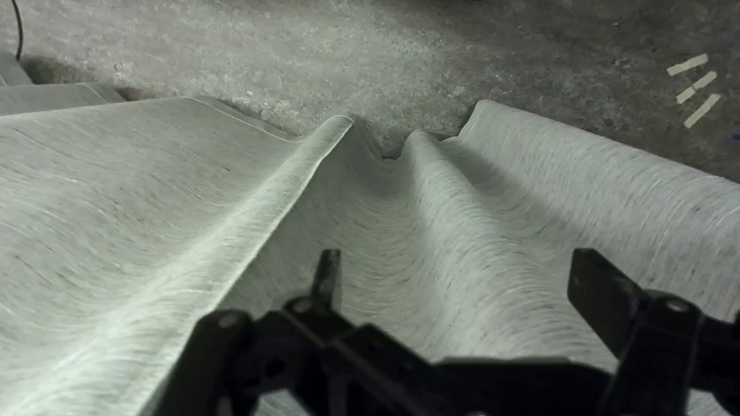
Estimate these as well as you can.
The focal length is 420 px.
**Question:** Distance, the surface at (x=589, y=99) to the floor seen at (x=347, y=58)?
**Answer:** about 0.70 m

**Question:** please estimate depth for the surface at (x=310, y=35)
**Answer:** about 1.20 m

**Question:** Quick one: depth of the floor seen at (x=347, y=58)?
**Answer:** about 1.21 m

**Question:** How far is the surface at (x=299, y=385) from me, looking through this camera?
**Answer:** about 0.12 m

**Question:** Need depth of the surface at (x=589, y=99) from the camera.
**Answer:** about 1.21 m

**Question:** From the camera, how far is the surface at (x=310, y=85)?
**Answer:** about 1.24 m

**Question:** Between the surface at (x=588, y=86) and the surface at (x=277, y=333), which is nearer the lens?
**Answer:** the surface at (x=277, y=333)

